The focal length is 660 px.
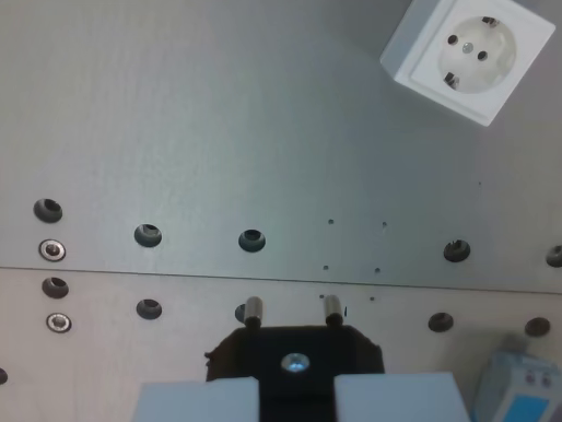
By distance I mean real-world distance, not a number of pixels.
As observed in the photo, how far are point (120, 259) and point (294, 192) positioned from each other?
5.14 inches

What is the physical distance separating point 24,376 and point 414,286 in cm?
30.1

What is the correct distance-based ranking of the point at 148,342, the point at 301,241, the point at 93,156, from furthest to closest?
1. the point at 148,342
2. the point at 301,241
3. the point at 93,156

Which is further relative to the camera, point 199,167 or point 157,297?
point 157,297

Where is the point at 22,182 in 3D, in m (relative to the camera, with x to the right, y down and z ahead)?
(-0.167, -0.019, 0.431)

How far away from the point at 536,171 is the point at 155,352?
11.68 inches

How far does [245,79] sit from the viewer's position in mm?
399

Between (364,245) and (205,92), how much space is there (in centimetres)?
14.9

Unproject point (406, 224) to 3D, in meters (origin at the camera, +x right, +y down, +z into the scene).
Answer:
(0.084, 0.009, 0.445)

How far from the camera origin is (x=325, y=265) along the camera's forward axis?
0.459 meters

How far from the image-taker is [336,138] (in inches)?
16.37

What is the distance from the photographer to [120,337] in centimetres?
48.9

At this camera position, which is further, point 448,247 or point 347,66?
point 448,247

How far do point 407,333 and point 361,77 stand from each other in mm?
198

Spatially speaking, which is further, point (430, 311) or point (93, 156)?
point (430, 311)

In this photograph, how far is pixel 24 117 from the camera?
1.347 feet

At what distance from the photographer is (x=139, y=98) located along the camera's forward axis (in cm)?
40.5

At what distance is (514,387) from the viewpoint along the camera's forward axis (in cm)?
45.8

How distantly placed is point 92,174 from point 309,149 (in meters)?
0.141

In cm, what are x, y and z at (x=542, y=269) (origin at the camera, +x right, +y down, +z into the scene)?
(18.1, 4.1, 46.1)

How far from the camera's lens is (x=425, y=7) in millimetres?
351

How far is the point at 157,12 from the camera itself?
381 millimetres

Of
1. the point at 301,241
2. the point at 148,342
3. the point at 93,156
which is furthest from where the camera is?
the point at 148,342
